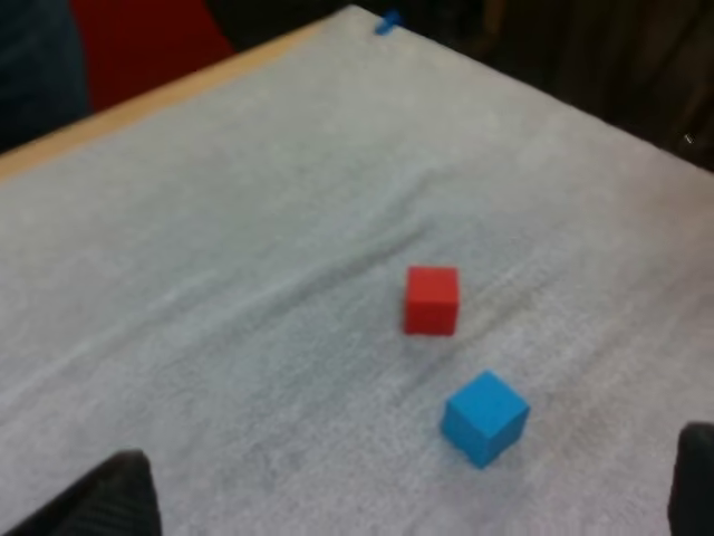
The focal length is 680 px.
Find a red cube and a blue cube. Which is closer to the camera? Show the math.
Red cube: at (432, 298), depth ≈ 53.7 cm
Blue cube: at (484, 418), depth ≈ 45.7 cm
Compare the depths: 45.7 < 53.7
Closer: blue cube
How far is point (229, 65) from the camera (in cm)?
92.1
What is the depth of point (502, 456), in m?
0.487
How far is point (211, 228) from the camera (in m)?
0.673
